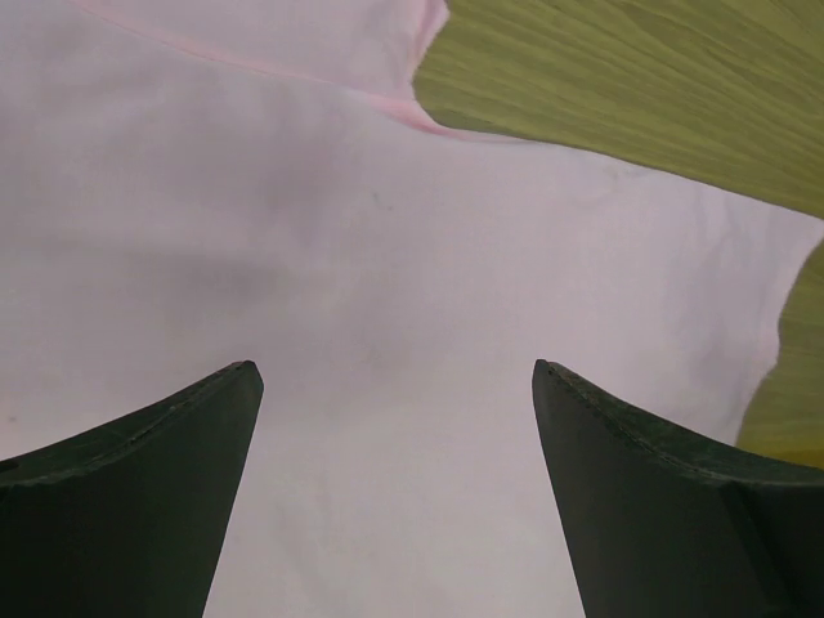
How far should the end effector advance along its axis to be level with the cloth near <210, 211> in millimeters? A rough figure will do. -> 98 millimeters
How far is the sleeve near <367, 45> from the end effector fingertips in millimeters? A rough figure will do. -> 168 millimeters
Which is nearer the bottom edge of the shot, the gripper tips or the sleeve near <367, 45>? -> the gripper tips
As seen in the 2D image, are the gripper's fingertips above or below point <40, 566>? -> above
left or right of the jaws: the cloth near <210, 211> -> left
